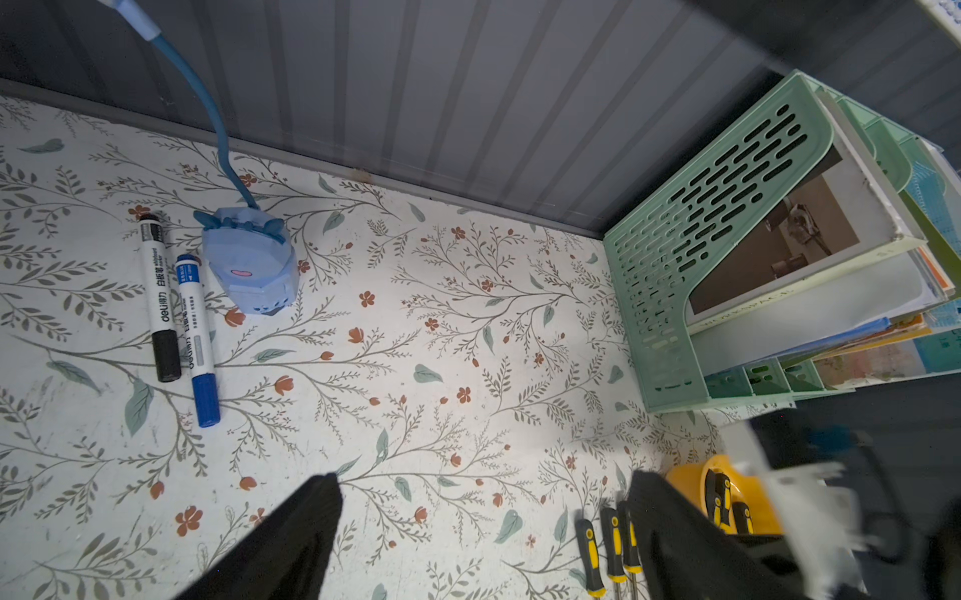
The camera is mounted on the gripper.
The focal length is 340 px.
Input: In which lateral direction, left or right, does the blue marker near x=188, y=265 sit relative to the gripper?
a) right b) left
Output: b
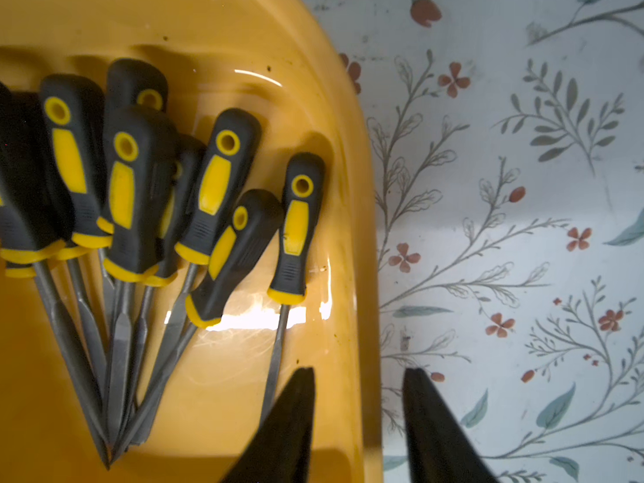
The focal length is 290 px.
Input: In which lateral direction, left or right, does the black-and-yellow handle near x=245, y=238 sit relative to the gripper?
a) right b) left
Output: b
